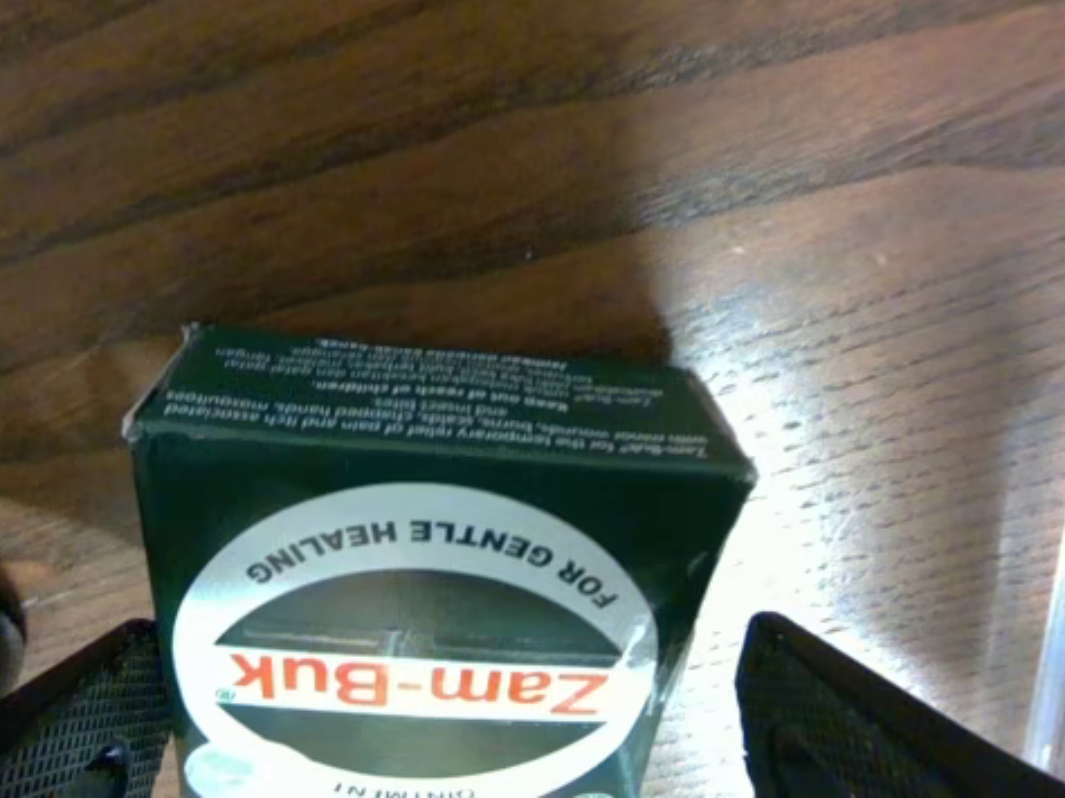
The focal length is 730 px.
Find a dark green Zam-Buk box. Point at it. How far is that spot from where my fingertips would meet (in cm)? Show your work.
Where the fingertips would meet: at (433, 654), depth ≈ 9.5 cm
Dark green Zam-Buk box: at (441, 515), depth ≈ 7.4 cm
Ahead = object depth − fingertip depth = 7.4 − 9.5 = -2.1 cm
Right of the fingertips ≈ 0.1 cm
Down from the fingertips ≈ -2.2 cm
Total distance = √(ahead² + right² + down²) = √((-2.1)² + 0.1² + (-2.2)²) = 3.0 cm
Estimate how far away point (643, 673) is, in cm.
8.4
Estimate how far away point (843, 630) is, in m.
0.12
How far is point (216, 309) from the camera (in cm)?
9.1
